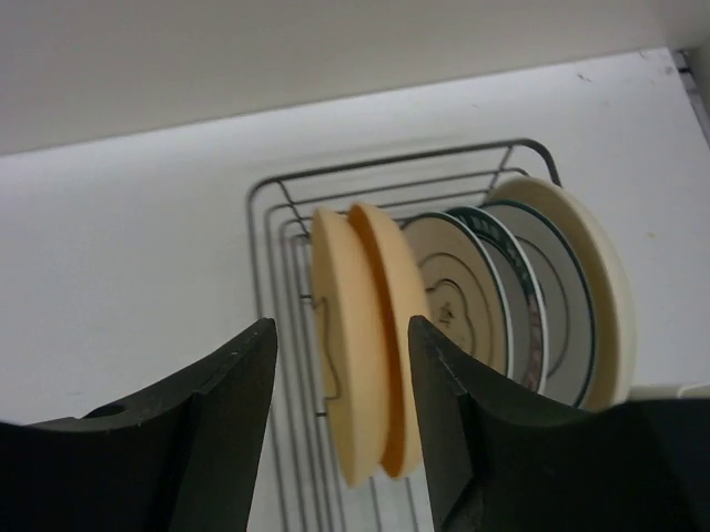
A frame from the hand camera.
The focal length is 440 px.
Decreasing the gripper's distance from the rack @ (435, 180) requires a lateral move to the right.
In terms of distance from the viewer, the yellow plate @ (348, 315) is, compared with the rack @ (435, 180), closer.
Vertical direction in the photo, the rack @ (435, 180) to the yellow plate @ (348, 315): down.
